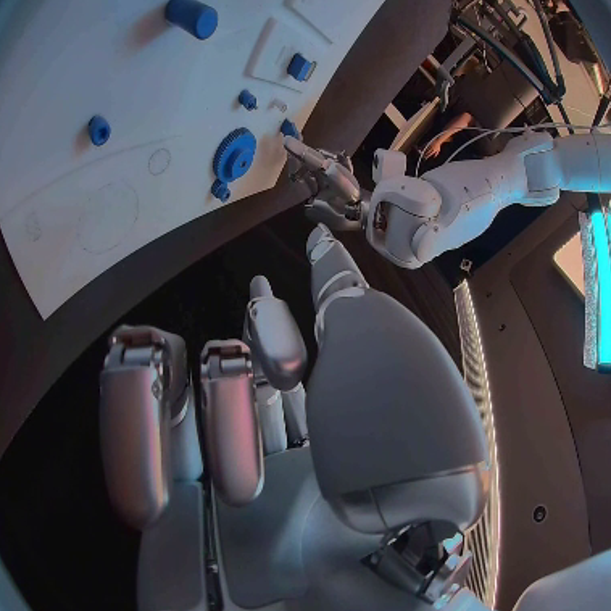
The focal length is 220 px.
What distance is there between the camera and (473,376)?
4.514ft

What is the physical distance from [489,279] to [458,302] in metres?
0.42

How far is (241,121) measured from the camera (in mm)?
211

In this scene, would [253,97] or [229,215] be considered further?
[229,215]

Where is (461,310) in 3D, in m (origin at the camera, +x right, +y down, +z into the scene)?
(1.694, 0.025, 1.981)

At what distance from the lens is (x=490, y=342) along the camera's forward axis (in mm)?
1411

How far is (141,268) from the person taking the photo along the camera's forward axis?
0.24 meters

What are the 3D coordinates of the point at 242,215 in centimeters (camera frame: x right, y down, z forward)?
(-12.0, -13.7, 39.3)

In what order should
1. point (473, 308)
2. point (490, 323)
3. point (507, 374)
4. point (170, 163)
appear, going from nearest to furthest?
point (170, 163), point (507, 374), point (490, 323), point (473, 308)

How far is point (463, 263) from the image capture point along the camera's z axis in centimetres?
217.4

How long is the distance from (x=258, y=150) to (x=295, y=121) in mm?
73

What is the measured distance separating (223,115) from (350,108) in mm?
334

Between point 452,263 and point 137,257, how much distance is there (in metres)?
2.82

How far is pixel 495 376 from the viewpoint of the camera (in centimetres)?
119.2

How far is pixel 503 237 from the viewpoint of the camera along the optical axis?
1.95 meters

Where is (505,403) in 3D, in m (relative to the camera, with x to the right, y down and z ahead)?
(1.331, 0.516, 1.003)

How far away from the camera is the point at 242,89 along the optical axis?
0.581 ft

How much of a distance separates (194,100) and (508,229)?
3198 millimetres

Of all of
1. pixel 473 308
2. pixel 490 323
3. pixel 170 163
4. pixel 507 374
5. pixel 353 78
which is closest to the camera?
pixel 170 163

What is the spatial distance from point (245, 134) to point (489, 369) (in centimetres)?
190.4

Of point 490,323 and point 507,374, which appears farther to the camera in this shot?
point 490,323

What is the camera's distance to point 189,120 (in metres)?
0.15
